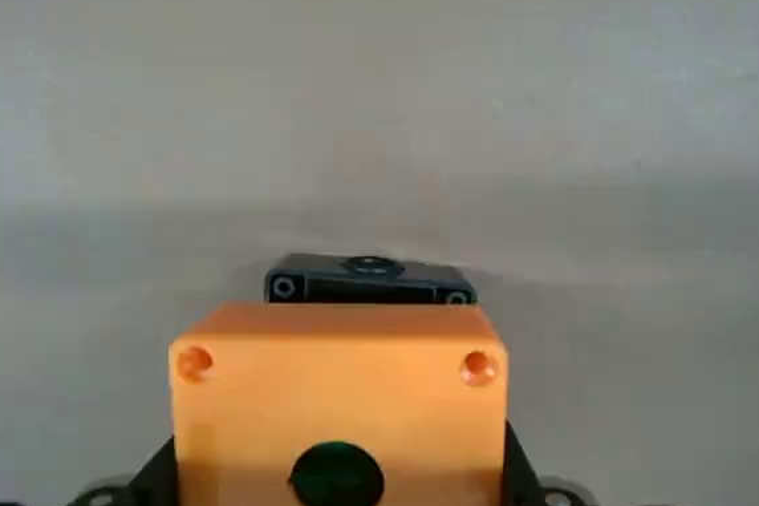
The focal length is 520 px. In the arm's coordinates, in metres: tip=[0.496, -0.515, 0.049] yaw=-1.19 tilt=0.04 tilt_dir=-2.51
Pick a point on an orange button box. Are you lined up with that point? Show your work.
Orange button box: at (335, 376)
Spot straight below the gripper: (350, 432)
Error right in the picture: about -0.001 m
Error up in the picture: about 0.034 m
Picture right, in the arm's axes = (cos(yaw), sin(yaw)) = (cos(-1.19), sin(-1.19)) = (0.372, -0.928)
Picture up, in the arm's axes = (-sin(yaw), cos(yaw)) = (0.928, 0.372)
Move = error right * picture right + error up * picture up = -0.001 * (0.372, -0.928) + 0.034 * (0.928, 0.372) = (0.031, 0.014) m
New position = tip + move = (0.496, -0.515) + (0.031, 0.014) = (0.527, -0.501) m
Distance to move = sqrt(0.031^2 + 0.014^2) = 0.034 m
Lined up (within 0.02 m)? 0.034 >= 0.02, so no
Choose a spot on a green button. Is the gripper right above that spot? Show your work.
Green button: at (335, 481)
Spot straight below the gripper: (350, 432)
Error right in the picture: about -0.001 m
Error up in the picture: about 0.008 m (as if seen from straight overhead; perspective puts the point's pixel below the landing spot)
Picture right, in the arm's axes = (cos(yaw), sin(yaw)) = (cos(-1.19), sin(-1.19)) = (0.372, -0.928)
Picture up, in the arm's axes = (-sin(yaw), cos(yaw)) = (0.928, 0.372)
Move = error right * picture right + error up * picture up = -0.001 * (0.372, -0.928) + 0.008 * (0.928, 0.372) = (0.007, 0.004) m
New position = tip + move = (0.496, -0.515) + (0.007, 0.004) = (0.503, -0.511) m
Distance to move = sqrt(0.007^2 + 0.004^2) = 0.008 m
Lined up (within 0.02 m)? 0.008 < 0.02, so yes
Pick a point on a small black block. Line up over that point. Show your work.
Small black block: at (369, 283)
Spot straight below the gripper: (350, 432)
Error right in the picture: about 0.005 m
Error up in the picture: about 0.043 m
Picture right, in the arm's axes = (cos(yaw), sin(yaw)) = (cos(-1.19), sin(-1.19)) = (0.372, -0.928)
Picture up, in the arm's axes = (-sin(yaw), cos(yaw)) = (0.928, 0.372)
Move = error right * picture right + error up * picture up = 0.005 * (0.372, -0.928) + 0.043 * (0.928, 0.372) = (0.042, 0.011) m
New position = tip + move = (0.496, -0.515) + (0.042, 0.011) = (0.538, -0.504) m
Distance to move = sqrt(0.042^2 + 0.011^2) = 0.043 m
Already lined up (within 0.02 m)? 0.043 >= 0.02, so no
